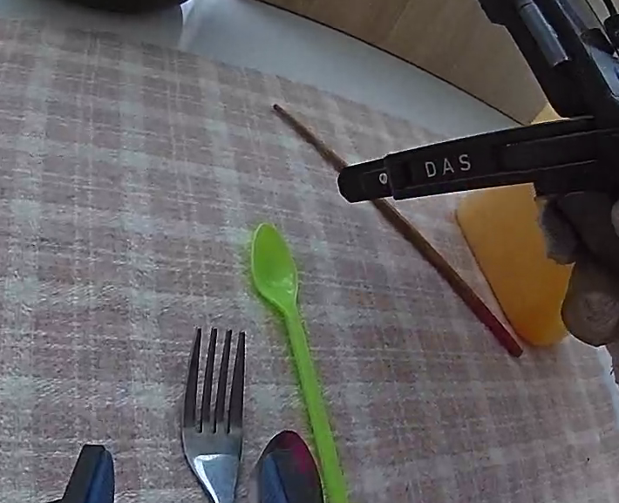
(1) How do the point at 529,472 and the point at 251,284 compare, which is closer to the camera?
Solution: point at 251,284
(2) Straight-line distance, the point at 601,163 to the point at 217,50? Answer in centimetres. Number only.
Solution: 26.9
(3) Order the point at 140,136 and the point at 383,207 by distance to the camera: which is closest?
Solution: point at 140,136
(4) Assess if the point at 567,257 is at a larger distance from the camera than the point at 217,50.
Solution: no
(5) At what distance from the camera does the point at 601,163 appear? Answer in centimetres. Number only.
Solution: 16.1
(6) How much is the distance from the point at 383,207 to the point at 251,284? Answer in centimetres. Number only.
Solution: 12.4
